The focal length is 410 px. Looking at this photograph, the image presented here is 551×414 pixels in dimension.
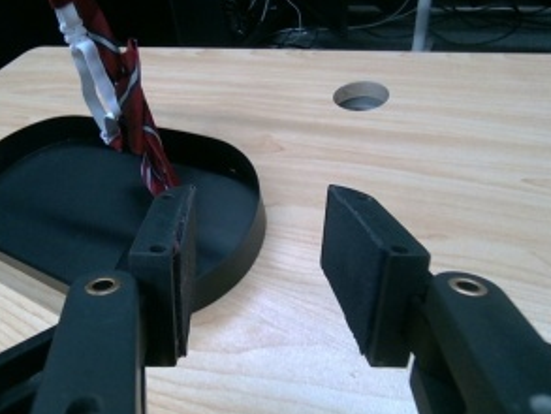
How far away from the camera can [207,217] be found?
30.6 centimetres

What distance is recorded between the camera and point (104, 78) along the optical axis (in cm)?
25.4

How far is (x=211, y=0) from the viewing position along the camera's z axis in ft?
4.728

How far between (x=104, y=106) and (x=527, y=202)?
0.290 metres

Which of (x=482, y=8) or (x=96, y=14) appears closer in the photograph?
(x=96, y=14)

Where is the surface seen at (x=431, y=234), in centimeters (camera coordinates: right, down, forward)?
(9.8, 1.7, 27.4)

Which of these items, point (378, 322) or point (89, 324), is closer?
point (89, 324)

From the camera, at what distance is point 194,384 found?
222 millimetres

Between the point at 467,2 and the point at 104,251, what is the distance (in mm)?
2025

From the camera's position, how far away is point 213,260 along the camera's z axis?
278 mm

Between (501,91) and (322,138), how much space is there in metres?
0.155

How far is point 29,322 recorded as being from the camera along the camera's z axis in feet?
0.858

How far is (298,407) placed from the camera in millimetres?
210

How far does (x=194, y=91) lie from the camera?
445 millimetres

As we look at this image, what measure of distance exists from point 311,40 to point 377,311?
77.06 inches

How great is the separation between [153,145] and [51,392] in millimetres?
211

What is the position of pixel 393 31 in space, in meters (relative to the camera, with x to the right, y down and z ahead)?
(0.509, -0.766, 1.841)

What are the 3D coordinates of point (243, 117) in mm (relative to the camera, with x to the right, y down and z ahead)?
(-32, -86, 395)

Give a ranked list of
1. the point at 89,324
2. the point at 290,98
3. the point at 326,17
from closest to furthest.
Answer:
1. the point at 89,324
2. the point at 290,98
3. the point at 326,17

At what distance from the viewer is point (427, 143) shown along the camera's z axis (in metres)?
0.334

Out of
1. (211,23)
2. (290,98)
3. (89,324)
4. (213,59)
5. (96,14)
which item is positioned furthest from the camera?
(211,23)

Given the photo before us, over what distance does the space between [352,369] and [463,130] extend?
0.215 metres

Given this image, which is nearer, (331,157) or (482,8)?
(331,157)
